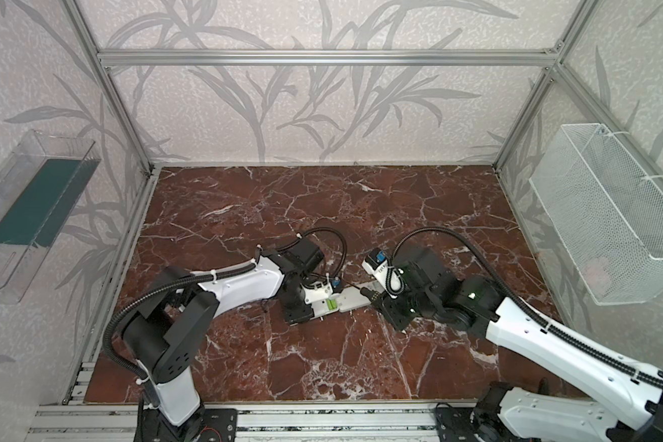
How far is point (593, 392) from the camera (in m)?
0.453
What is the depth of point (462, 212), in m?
1.130
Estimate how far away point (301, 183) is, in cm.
120.5
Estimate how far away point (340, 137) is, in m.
1.216
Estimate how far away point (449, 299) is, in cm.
55.5
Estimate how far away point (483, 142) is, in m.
1.231
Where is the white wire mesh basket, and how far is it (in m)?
(623, 237), 0.651 m
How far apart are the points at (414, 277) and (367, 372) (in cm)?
35.1
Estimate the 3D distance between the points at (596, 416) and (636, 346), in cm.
39.9
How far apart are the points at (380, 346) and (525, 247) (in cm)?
53.0
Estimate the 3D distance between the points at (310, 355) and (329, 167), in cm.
61.7
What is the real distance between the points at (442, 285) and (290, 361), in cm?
43.4
